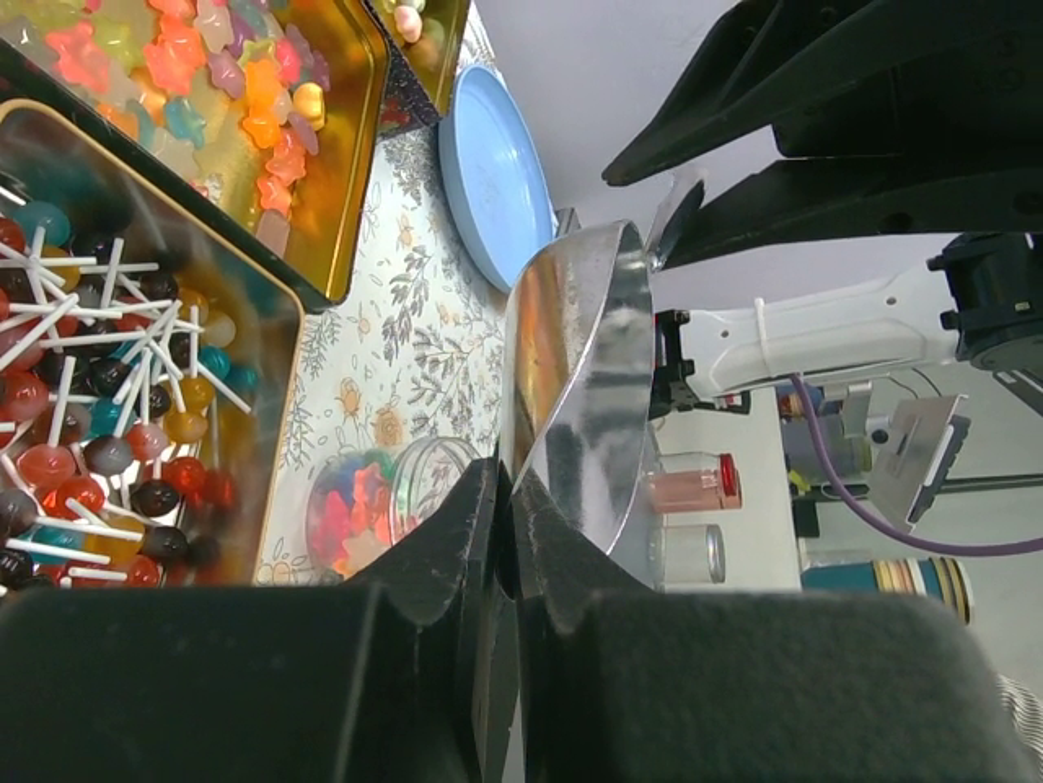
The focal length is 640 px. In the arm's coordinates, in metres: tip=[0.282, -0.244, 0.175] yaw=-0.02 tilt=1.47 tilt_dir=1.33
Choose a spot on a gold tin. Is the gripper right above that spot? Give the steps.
Gold tin: pixel (52, 162)
Where the gripper would land: (119, 530)
Offset right in the picture ≈ -0.061 m
Offset up in the picture ≈ 0.095 m
Picture right, in the arm's axes = (cos(yaw), sin(yaw)) = (cos(-0.02), sin(-0.02)) = (1.000, -0.020)
Picture up, in the arm's axes = (-sin(yaw), cos(yaw)) = (0.020, 1.000)
Move = offset right * picture right + offset up * picture up = -0.061 * (1.000, -0.020) + 0.095 * (0.020, 1.000) = (-0.059, 0.096) m
Goal = tip + move = (0.282, -0.244) + (-0.059, 0.096) = (0.223, -0.148) m
Length of the move = sqrt((-0.059)^2 + 0.096^2) = 0.113 m
Lined up (within 0.02 m)? 0.113 >= 0.02, so no
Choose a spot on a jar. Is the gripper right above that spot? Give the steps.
Jar: pixel (370, 498)
Where the gripper would land: (119, 530)
Offset right in the picture ≈ 0.115 m
Offset up in the picture ≈ 0.042 m
Picture right, in the arm's axes = (cos(yaw), sin(yaw)) = (cos(-0.02), sin(-0.02)) = (1.000, -0.020)
Picture up, in the arm's axes = (-sin(yaw), cos(yaw)) = (0.020, 1.000)
Move = offset right * picture right + offset up * picture up = 0.115 * (1.000, -0.020) + 0.042 * (0.020, 1.000) = (0.116, 0.040) m
Goal = tip + move = (0.282, -0.244) + (0.116, 0.040) = (0.398, -0.204) m
Length of the move = sqrt(0.116^2 + 0.040^2) = 0.123 m
Lined up (within 0.02 m)? 0.123 >= 0.02, so no
